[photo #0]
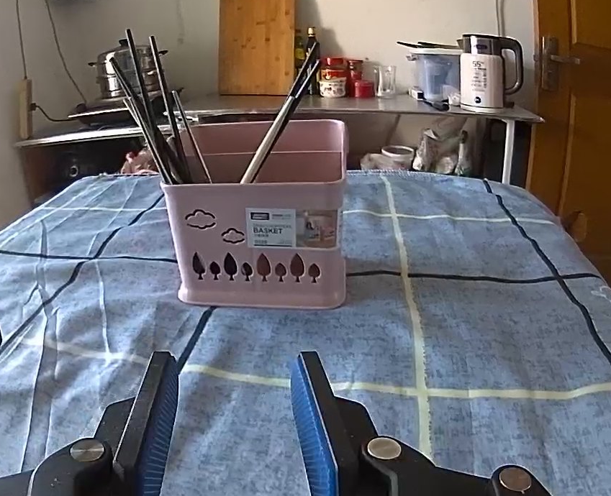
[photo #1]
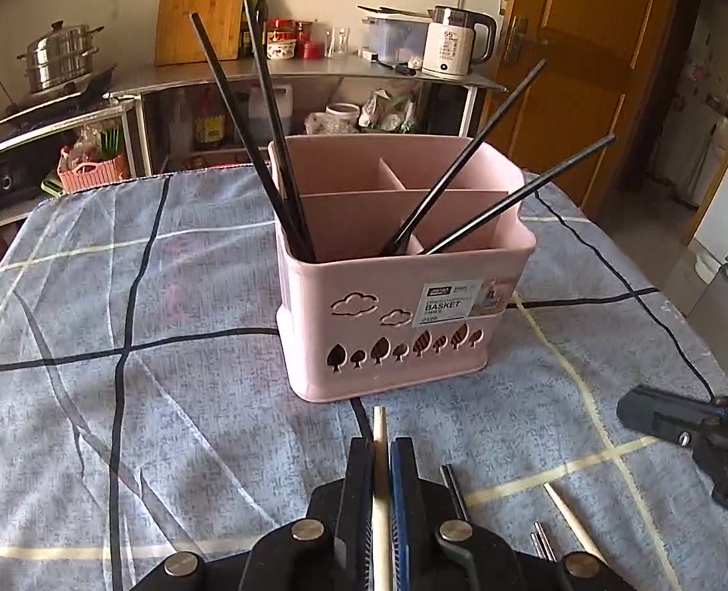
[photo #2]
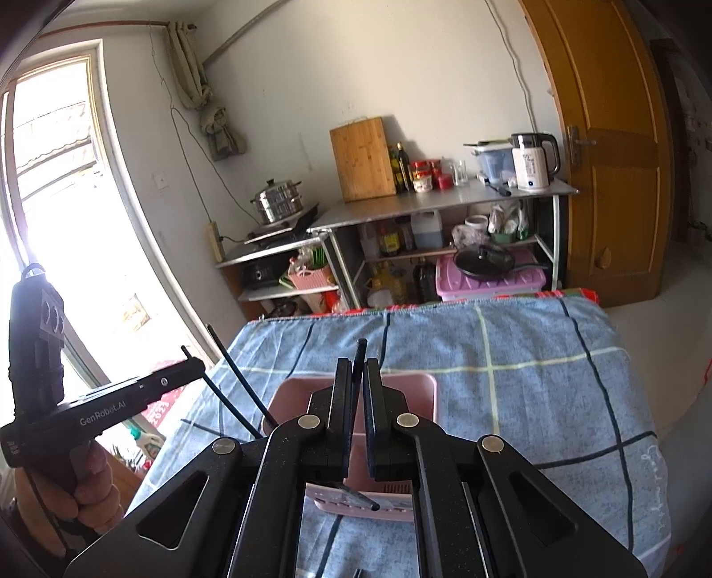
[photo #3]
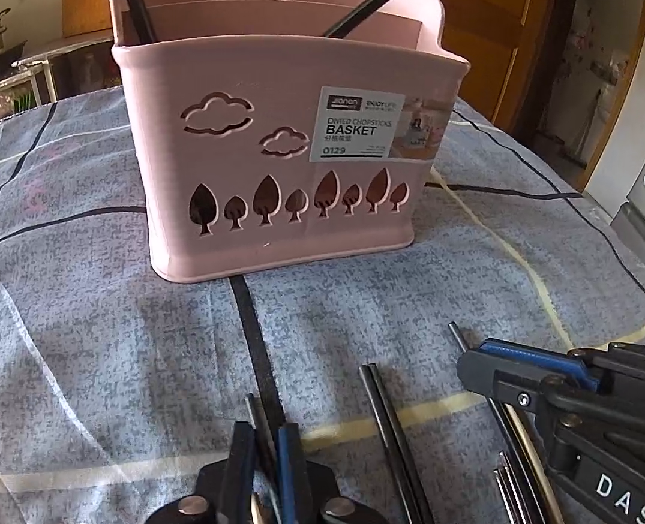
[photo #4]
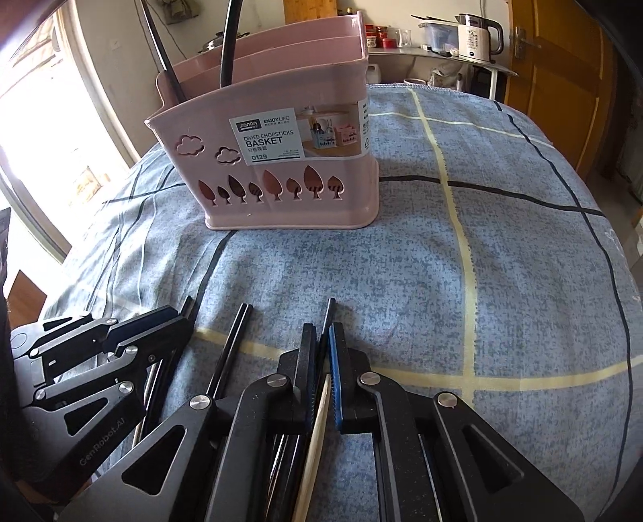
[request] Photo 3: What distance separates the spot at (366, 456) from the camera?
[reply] ~11.7 centimetres
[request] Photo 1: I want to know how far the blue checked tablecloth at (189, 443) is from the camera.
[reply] ~22.2 centimetres
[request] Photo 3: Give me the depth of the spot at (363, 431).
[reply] ~12.4 centimetres
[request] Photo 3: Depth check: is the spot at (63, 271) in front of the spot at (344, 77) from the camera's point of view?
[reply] no
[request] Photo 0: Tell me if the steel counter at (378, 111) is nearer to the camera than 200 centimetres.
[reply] yes
